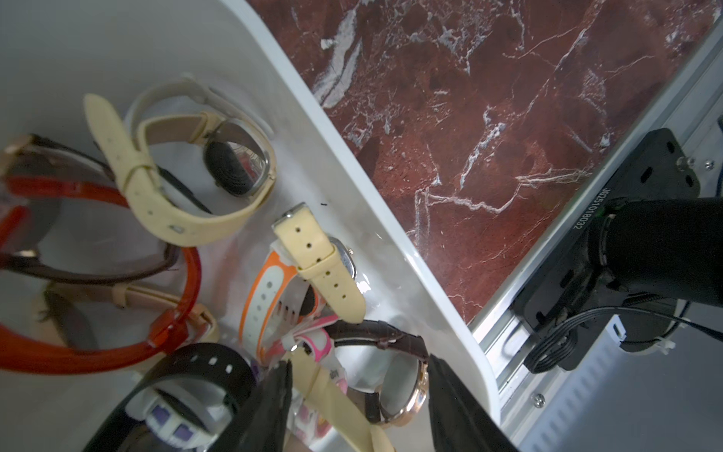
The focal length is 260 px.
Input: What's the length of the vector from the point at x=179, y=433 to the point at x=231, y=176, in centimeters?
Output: roughly 11.2 cm
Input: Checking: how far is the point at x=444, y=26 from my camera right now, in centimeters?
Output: roughly 17.4 cm
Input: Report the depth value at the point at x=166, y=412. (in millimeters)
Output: roughly 109 mm
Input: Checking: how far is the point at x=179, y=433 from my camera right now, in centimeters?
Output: roughly 11.0 cm
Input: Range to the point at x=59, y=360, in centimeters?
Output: roughly 9.1 cm
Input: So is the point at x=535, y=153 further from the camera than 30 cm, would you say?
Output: no
